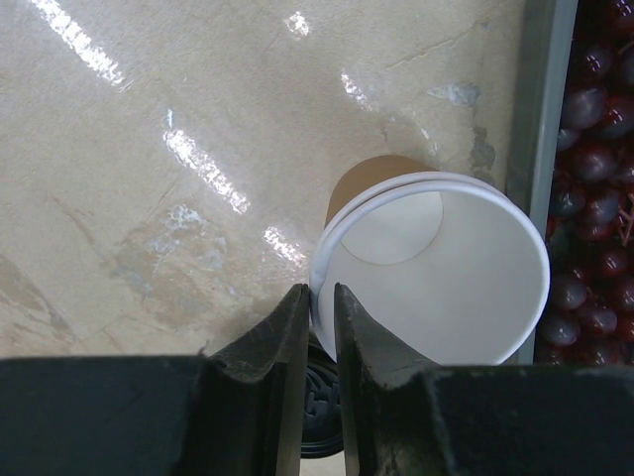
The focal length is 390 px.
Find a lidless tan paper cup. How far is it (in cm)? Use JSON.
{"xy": [437, 253], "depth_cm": 22.1}
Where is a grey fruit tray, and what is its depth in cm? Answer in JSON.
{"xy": [549, 19], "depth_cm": 14.6}
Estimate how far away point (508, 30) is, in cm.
19.9
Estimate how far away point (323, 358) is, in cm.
25.3
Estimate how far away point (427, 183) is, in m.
0.124
